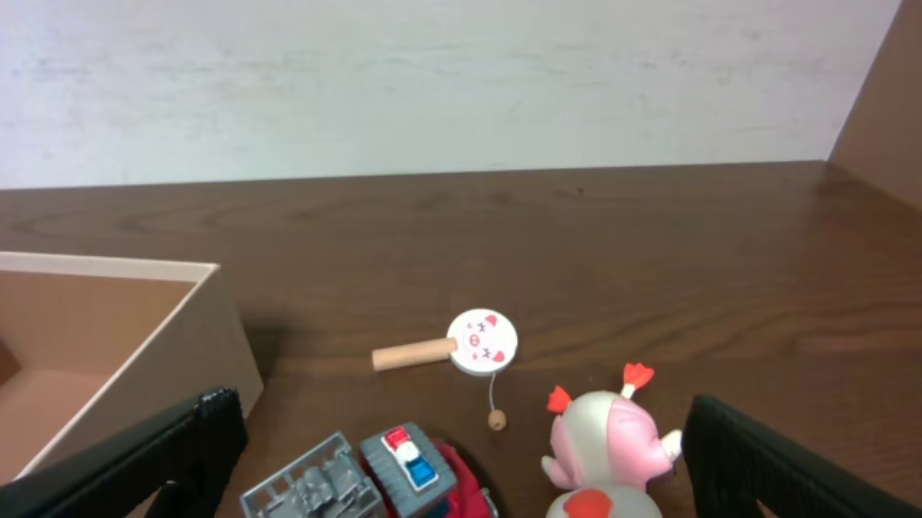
Query: For the wooden stick at [430, 351], what's the left/right correction for the gripper? Answer in cm.
Result: Left by 2.0 centimeters.
Query: Estimate how much forward motion is left before the fingertips draw even with the wooden stick at [430, 351]. Answer in cm.
Result: 19.7 centimeters.
